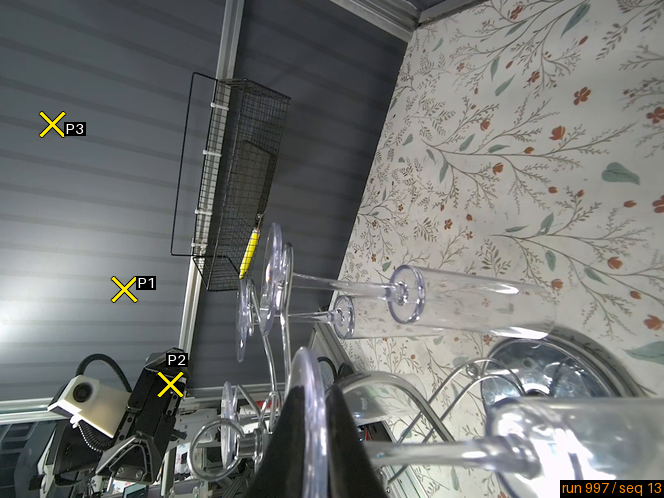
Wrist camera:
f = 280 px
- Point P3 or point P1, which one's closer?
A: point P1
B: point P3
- B: point P3
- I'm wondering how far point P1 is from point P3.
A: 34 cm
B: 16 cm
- A: 34 cm
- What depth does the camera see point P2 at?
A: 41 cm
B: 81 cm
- A: 41 cm
